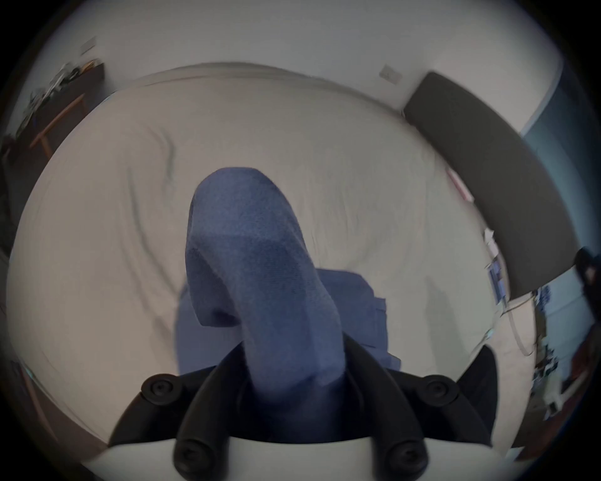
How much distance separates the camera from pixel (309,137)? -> approximately 374 mm
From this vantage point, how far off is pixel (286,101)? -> approximately 459 mm
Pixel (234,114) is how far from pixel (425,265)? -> approximately 554 mm
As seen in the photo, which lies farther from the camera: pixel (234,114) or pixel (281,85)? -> pixel (281,85)
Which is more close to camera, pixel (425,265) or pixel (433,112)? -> pixel (425,265)
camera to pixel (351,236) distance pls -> approximately 270 mm
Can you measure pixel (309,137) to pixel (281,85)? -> approximately 435 mm
